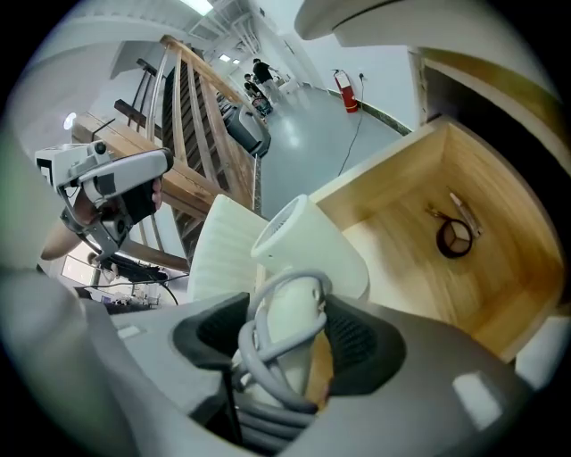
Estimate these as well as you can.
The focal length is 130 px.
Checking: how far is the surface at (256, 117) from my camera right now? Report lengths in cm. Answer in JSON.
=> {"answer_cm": 173.2}
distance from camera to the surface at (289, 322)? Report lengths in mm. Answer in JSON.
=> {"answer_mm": 67}
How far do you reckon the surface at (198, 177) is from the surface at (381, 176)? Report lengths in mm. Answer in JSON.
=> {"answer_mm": 788}
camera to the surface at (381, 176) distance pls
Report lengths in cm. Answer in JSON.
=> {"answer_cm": 13.3}
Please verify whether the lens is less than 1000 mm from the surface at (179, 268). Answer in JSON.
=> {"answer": false}
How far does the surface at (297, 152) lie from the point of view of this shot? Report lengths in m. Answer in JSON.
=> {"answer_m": 1.456}
